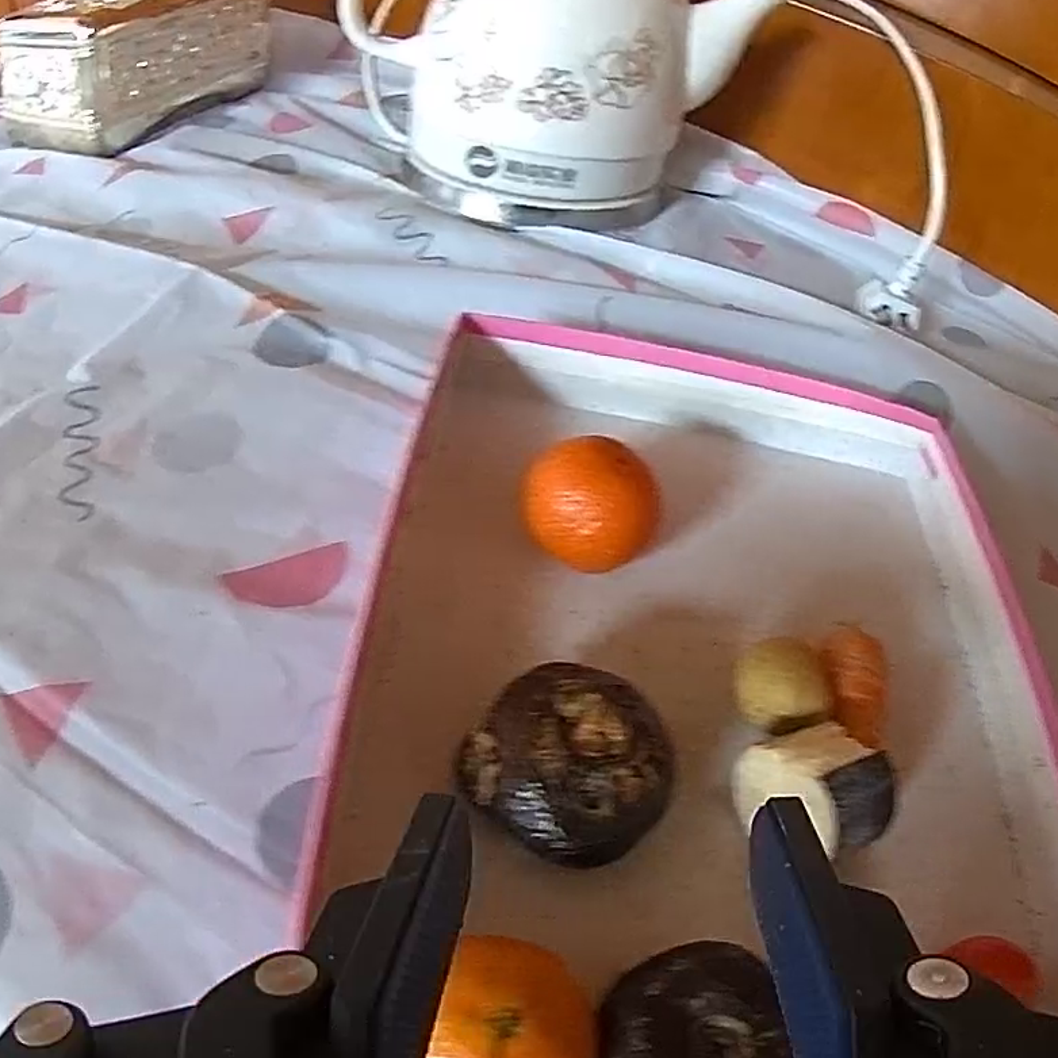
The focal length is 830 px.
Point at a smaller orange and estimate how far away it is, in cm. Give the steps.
Location: (586, 494)
Endpoints: (521, 503), (659, 503)
Span in pixels = 659 - 521 = 138 px
True span ≈ 3.8 cm
Distance from the camera = focal length × true span / span in pixels = 830 × 3.8 / 138 = 22.9 cm
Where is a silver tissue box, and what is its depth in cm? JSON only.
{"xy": [112, 54], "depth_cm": 34.3}
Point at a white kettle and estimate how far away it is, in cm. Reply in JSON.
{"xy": [563, 54], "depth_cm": 33.1}
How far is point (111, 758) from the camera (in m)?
0.172
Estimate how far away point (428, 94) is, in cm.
36.6
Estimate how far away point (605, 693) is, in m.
0.186
